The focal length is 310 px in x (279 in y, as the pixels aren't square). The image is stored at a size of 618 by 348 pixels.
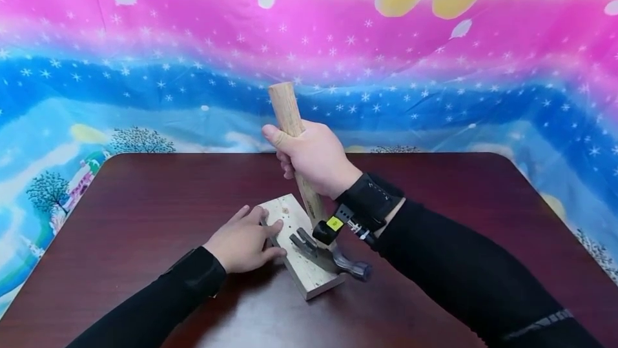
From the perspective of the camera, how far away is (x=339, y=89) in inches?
23.57

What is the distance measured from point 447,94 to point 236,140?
1.585 ft

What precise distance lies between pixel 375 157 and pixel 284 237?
0.371m

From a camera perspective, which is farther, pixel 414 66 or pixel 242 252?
pixel 414 66

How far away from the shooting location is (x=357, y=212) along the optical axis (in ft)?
1.178

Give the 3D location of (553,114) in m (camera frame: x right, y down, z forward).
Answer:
(0.530, -0.145, 0.685)

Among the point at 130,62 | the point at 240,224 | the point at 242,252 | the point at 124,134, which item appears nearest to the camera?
the point at 242,252

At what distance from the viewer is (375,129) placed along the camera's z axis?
69.9 cm

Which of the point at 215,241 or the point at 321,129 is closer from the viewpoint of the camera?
the point at 321,129

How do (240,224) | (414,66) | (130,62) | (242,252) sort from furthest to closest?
(414,66), (130,62), (240,224), (242,252)

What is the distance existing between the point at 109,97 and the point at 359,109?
0.518 meters

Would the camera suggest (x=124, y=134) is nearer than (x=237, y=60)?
No

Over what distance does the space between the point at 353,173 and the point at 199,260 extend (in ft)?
0.787

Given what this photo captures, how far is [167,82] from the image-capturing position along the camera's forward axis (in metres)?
0.603

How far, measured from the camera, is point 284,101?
0.360m

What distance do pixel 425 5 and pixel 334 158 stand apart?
1.209 ft

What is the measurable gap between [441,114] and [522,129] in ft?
0.782

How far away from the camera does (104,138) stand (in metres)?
0.691

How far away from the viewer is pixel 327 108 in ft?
2.030

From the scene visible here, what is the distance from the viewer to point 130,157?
2.439 ft

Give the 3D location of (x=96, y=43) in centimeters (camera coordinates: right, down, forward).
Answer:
(-37.3, -25.5, 50.2)

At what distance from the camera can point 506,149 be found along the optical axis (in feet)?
2.699

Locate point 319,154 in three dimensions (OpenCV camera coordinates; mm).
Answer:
(13, -26, 368)
